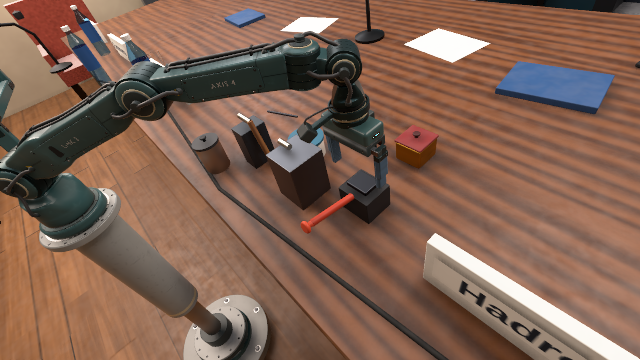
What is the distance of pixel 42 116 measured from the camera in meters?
3.514

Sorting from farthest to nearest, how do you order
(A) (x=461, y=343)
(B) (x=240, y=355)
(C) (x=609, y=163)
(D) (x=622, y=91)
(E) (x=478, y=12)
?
(E) (x=478, y=12)
(B) (x=240, y=355)
(D) (x=622, y=91)
(C) (x=609, y=163)
(A) (x=461, y=343)

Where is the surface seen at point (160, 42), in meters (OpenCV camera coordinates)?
(-1.052, -0.907, 2.020)

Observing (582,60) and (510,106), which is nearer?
(510,106)

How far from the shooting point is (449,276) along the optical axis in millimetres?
519

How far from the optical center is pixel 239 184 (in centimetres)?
90.1

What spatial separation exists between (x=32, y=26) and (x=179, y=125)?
10.623ft

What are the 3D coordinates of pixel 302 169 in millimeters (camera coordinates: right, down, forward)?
(-41, -24, 710)

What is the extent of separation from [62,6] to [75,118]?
3.834 m

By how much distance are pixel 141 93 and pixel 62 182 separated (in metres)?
0.386

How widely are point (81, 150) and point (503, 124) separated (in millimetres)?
1008

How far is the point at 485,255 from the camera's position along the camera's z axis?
0.616m

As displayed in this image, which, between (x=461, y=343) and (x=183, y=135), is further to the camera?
(x=183, y=135)

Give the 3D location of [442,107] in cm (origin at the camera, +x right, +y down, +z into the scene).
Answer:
(39.1, -23.2, 97.8)

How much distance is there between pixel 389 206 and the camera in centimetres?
74.4

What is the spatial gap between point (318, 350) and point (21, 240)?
87.06 inches

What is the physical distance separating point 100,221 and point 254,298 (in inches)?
37.05

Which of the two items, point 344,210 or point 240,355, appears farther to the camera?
point 240,355

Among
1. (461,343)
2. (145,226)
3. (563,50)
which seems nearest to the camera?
(461,343)

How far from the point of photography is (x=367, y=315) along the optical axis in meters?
0.577

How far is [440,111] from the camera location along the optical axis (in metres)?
0.966

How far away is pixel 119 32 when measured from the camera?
2.402 m

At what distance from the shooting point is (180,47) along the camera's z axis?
6.144ft
